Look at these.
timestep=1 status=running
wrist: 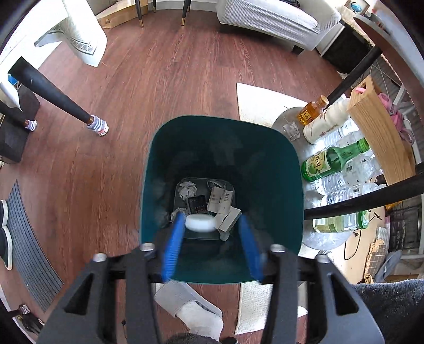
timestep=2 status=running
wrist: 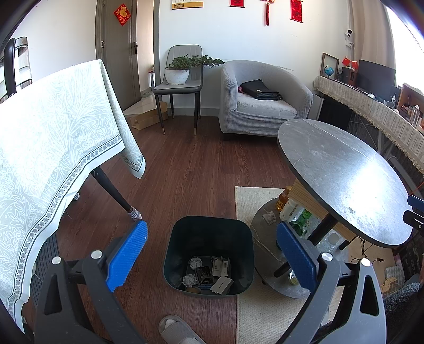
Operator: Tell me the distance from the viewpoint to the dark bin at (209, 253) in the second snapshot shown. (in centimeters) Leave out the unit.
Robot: 61.0
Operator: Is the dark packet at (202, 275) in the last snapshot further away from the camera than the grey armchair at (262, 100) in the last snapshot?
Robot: Nope.
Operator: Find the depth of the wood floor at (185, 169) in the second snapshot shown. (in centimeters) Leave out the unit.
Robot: 105.4
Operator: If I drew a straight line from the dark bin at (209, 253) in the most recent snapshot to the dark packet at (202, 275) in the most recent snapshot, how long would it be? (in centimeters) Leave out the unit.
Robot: 10.7
